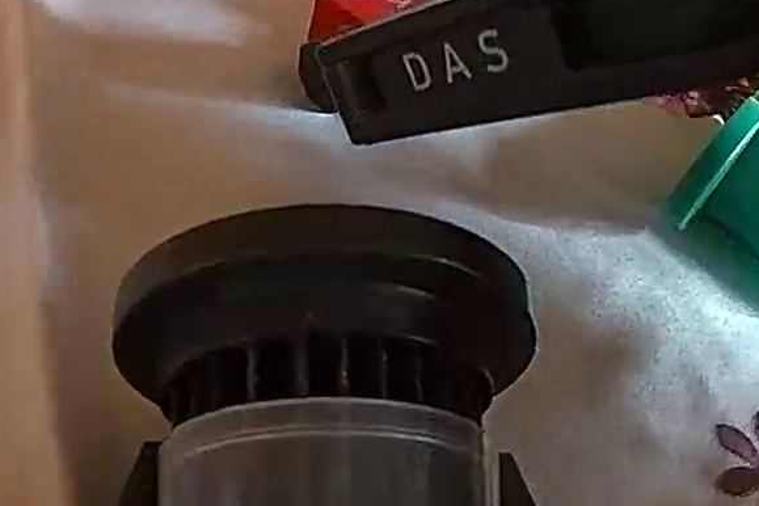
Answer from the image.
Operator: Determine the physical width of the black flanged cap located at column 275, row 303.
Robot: Approximately 0.9 inches.
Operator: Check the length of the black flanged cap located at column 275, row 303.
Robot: Approximately 2.1 inches.
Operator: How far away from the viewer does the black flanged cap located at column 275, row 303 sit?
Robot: Approximately 3.7 inches.
